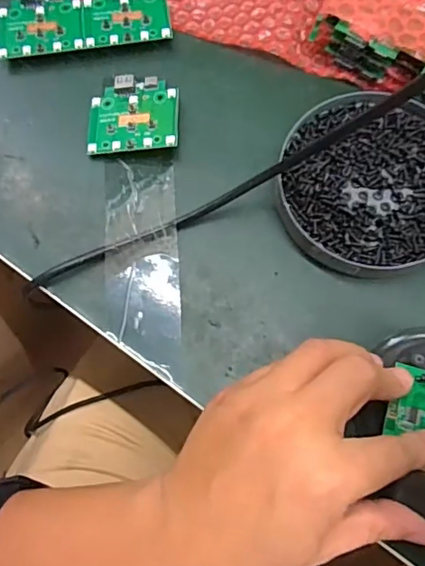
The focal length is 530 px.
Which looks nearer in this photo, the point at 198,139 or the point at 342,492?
the point at 342,492

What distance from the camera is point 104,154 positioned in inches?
13.36

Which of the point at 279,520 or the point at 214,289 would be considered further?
the point at 214,289

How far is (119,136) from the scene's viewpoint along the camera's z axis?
33.6 cm

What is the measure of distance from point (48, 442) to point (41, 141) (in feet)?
0.915

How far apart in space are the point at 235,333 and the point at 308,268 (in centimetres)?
6.0

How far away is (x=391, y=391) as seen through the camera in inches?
10.56

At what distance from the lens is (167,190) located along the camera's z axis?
334mm

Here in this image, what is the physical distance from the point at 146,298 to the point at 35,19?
0.213 meters

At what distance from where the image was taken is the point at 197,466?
9.88 inches

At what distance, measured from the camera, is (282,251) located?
0.327 meters

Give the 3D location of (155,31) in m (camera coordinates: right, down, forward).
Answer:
(-0.039, -0.171, 0.355)

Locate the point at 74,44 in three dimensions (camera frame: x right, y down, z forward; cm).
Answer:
(-9.3, -16.1, 35.0)

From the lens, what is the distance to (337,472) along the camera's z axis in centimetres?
22.3

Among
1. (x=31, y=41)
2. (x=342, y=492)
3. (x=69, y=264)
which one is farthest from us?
(x=31, y=41)

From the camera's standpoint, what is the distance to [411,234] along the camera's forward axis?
314 millimetres

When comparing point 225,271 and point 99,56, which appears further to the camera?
point 99,56

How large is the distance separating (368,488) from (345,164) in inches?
7.34

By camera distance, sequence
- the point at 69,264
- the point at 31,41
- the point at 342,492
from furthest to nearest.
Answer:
the point at 31,41, the point at 69,264, the point at 342,492

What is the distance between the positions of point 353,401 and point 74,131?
0.798 feet

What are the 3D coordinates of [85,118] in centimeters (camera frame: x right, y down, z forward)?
(-8.5, -11.0, 34.9)

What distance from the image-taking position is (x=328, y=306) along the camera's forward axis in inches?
12.62

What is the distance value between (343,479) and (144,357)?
0.132 metres
